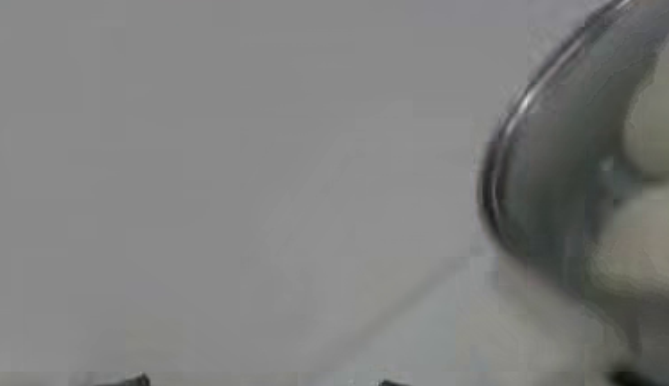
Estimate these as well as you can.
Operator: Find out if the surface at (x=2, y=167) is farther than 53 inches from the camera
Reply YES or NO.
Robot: NO.
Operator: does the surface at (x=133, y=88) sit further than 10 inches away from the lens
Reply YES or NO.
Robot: YES.
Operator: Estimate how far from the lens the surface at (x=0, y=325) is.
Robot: 25.8 inches from the camera.
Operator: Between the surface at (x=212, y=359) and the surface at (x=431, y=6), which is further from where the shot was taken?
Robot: Looks like the surface at (x=212, y=359).
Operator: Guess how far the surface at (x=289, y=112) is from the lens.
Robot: It's about 24.3 inches away.
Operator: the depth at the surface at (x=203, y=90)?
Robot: The camera is 23.7 inches from the surface at (x=203, y=90).
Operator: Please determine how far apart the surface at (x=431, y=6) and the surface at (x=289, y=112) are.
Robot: 6.6 inches or so.
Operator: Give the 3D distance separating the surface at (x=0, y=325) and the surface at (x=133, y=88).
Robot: approx 13.3 inches
